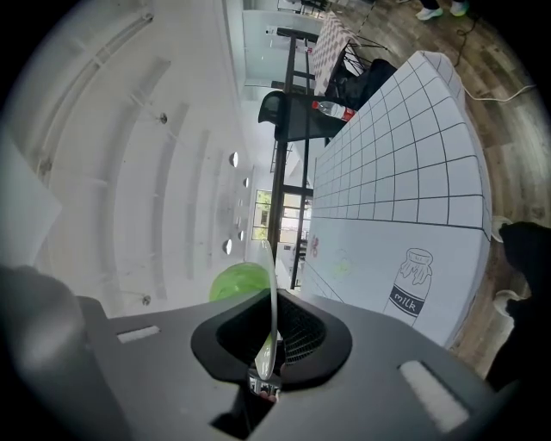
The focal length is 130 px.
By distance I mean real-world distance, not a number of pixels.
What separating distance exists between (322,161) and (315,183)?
15.4 centimetres

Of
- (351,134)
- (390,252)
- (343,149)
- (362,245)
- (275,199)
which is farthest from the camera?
(275,199)

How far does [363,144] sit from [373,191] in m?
0.188

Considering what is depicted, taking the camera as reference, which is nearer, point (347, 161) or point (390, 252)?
point (390, 252)

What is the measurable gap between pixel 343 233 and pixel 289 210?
6043 millimetres

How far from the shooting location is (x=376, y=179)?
0.318 m

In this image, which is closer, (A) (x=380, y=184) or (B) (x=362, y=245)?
(A) (x=380, y=184)

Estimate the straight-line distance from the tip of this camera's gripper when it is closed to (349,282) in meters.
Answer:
0.415

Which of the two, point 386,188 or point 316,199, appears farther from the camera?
point 316,199

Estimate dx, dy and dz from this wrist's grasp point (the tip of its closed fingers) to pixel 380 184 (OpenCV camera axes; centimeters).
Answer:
(30.2, -16.0, 19.5)

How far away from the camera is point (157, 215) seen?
2.438 metres

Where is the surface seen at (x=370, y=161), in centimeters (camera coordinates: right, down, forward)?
(30.1, -19.6, 34.1)

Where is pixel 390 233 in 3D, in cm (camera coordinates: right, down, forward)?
(28.4, 2.8, 26.3)

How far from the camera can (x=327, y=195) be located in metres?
0.646

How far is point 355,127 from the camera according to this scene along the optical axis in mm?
406

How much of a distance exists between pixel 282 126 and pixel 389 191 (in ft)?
2.554

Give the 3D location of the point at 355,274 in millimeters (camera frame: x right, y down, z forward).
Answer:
(258, 168, 368)

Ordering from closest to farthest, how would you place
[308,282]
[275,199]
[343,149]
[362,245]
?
[362,245] → [343,149] → [308,282] → [275,199]

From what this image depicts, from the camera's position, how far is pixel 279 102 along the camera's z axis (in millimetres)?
729

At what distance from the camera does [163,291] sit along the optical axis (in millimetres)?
2465

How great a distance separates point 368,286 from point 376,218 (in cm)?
19.5

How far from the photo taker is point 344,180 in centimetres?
49.4

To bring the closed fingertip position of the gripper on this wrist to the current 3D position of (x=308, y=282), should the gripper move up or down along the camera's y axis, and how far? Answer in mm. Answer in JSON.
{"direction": "down", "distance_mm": 316}

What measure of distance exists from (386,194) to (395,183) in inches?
1.44

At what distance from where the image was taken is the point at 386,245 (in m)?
0.272

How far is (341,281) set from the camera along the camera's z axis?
43.8cm
